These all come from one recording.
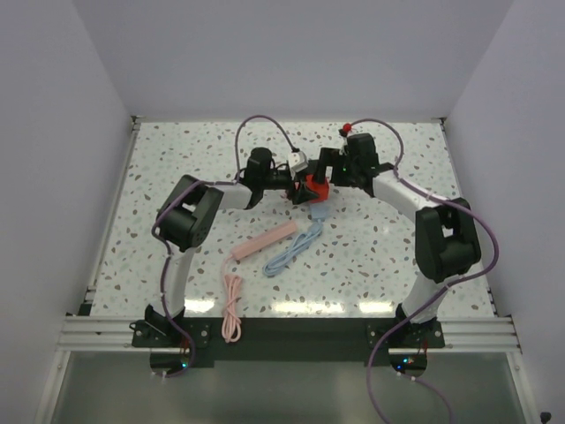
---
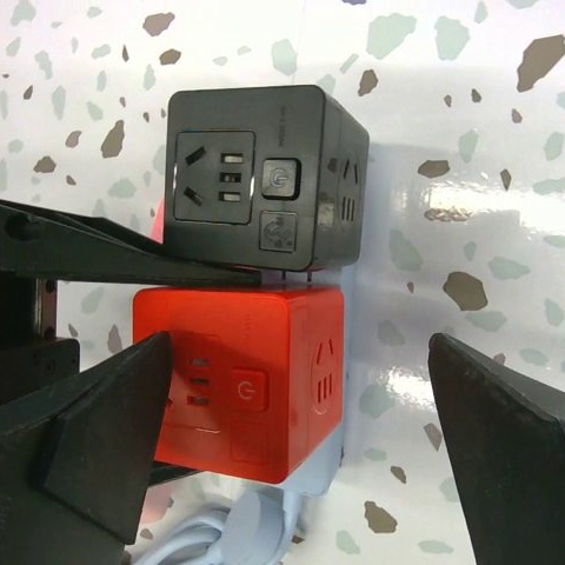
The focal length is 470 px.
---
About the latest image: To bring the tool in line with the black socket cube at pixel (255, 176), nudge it left.
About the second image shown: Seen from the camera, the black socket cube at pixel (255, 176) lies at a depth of 15.2 centimeters.
